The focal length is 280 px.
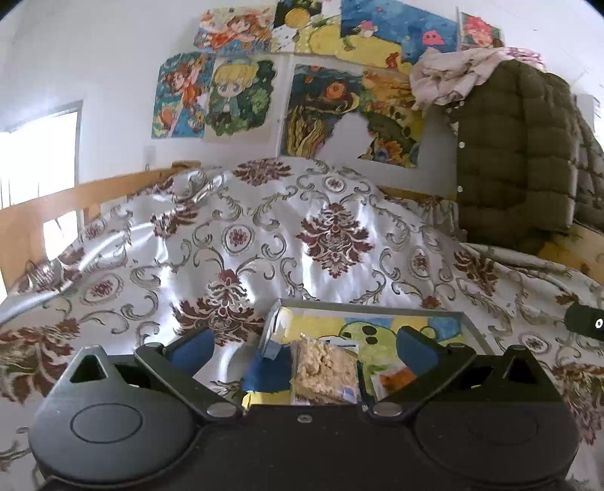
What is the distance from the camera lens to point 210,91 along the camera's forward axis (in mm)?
904

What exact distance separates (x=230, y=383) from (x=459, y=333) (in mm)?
399

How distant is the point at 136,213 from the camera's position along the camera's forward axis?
54.9cm

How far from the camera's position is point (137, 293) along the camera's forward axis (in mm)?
376

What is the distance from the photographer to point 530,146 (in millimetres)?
510

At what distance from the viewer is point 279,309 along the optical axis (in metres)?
0.465

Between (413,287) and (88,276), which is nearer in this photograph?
(88,276)

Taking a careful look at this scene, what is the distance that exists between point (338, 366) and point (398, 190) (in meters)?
0.819

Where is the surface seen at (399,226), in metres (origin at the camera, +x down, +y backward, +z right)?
(-0.079, -0.625, 0.216)

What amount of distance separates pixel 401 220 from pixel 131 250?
58.5 cm

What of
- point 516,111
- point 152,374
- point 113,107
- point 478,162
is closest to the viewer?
point 152,374

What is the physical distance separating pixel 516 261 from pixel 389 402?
69.0 cm

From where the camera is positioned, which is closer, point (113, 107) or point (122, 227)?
point (122, 227)

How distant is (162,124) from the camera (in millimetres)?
946

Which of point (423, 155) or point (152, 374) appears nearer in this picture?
point (152, 374)

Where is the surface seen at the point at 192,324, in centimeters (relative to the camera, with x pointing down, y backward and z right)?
(9.8, -40.5, -17.4)

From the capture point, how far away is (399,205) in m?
0.698

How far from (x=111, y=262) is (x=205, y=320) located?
19.8 cm

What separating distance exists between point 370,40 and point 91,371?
1199mm

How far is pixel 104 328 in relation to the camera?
0.284 metres

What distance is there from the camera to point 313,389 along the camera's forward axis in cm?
27.8

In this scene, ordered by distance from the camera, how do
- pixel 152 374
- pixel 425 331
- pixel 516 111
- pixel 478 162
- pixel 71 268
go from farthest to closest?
pixel 478 162 > pixel 516 111 > pixel 425 331 > pixel 71 268 > pixel 152 374

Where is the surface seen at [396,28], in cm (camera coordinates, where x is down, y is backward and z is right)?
(-92.3, -79.0, 36.2)
